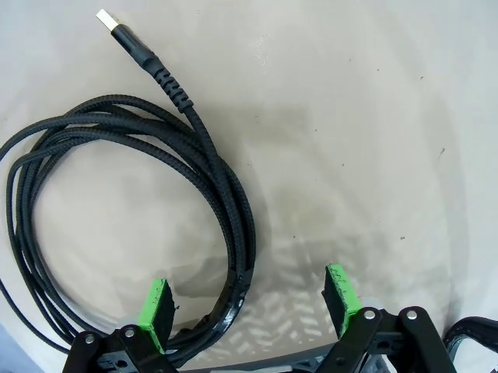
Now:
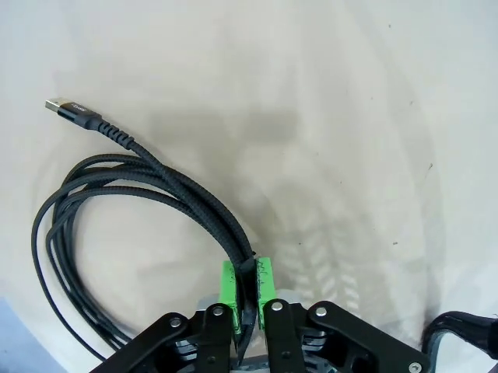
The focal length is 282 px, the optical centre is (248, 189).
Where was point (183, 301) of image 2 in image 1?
hidden
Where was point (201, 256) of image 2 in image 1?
[180, 249]
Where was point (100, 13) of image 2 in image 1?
out of view
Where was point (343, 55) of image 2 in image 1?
[346, 18]
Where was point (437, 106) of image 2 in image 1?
[450, 83]
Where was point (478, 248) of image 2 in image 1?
out of view
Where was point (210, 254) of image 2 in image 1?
[190, 246]
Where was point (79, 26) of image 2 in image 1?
out of view
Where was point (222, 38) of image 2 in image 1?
out of view
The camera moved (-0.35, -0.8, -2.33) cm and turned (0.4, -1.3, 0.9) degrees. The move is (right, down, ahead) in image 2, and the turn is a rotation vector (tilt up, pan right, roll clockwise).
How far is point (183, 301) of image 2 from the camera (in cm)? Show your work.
Same point in image 1: hidden, so can't triangulate
Depth ≈ 18.2 cm
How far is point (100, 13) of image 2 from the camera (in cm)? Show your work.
Same point in image 1: out of view, so can't triangulate
Depth ≈ 11.2 cm
